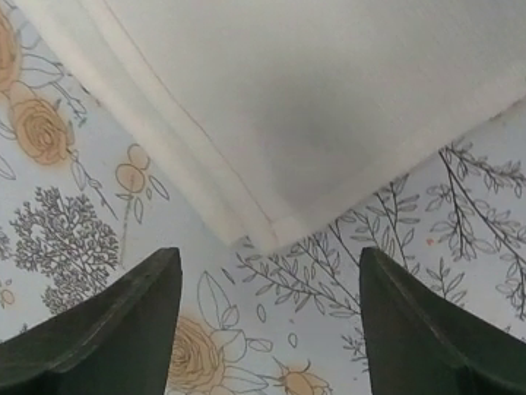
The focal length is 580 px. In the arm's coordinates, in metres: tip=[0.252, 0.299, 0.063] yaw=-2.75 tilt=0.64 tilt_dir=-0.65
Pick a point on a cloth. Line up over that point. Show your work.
Cloth: pixel (297, 9)
Spot straight below the gripper: (321, 201)
Gap right in the image: about -0.008 m
Gap up in the image: about 0.060 m
Image right, in the arm's axes = (cos(yaw), sin(yaw)) = (cos(-2.75), sin(-2.75)) = (-0.924, -0.382)
Image up, in the arm's axes = (-sin(yaw), cos(yaw)) = (0.382, -0.924)
Move = gap right * image right + gap up * image up = -0.008 * (-0.924, -0.382) + 0.060 * (0.382, -0.924) = (0.030, -0.052) m
Goal = tip + move = (0.252, 0.299) + (0.030, -0.052) = (0.282, 0.247) m
Distance to move = sqrt(0.030^2 + (-0.052)^2) = 0.060 m
Already lined up (within 0.02 m)? 0.060 >= 0.02, so no
